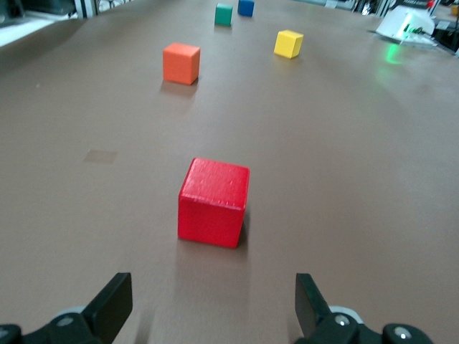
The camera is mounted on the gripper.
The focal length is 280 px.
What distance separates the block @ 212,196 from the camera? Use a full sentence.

The block @ 212,196 lies at roughly 20.0 cm from the camera.

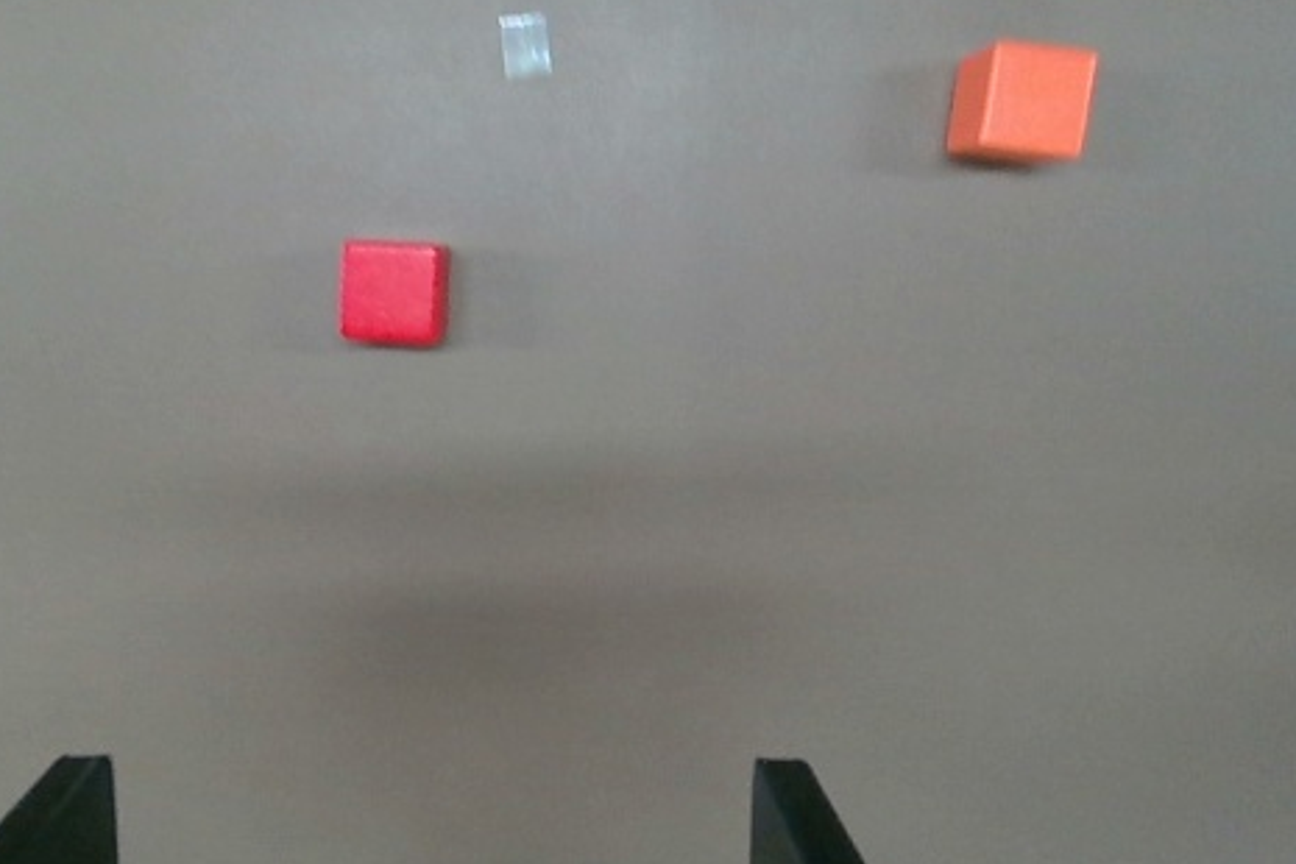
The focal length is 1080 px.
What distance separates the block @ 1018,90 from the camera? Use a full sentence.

The block @ 1018,90 lies at roughly 50.5 cm from the camera.

